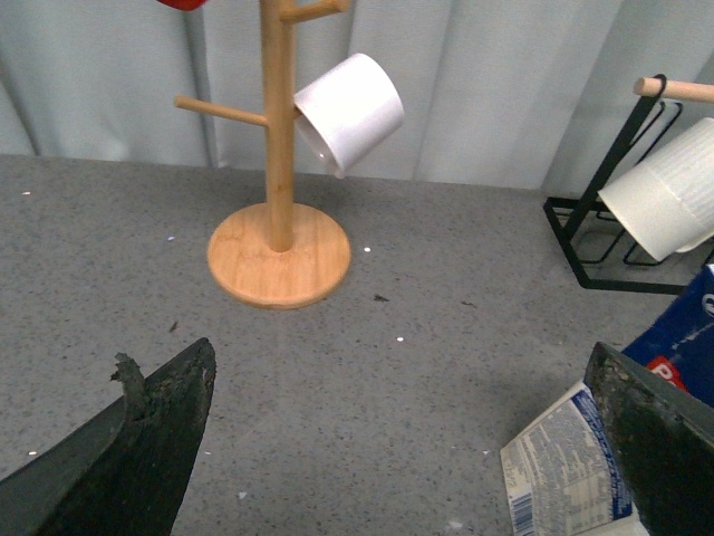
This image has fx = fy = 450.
(1) Is the wooden mug tree to be moved right or left in the image to line up with the gripper, which stays still?
Solution: right
(2) left or right: gripper position relative to the cup in the image?
Solution: right
(3) The cup doesn't move. Which direction in the frame, up or down, does the wooden mug tree have to travel to reach it?
Solution: up
